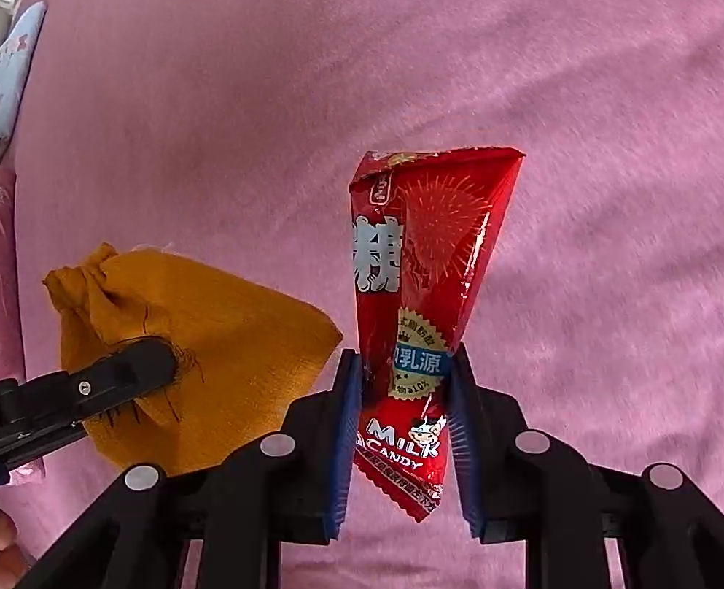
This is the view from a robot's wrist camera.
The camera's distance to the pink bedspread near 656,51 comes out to 0.163 meters.
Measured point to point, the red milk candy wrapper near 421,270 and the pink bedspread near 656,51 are 0.181 meters apart.
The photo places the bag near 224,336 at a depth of 0.177 meters.
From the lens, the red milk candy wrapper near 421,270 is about 0.109 meters away.
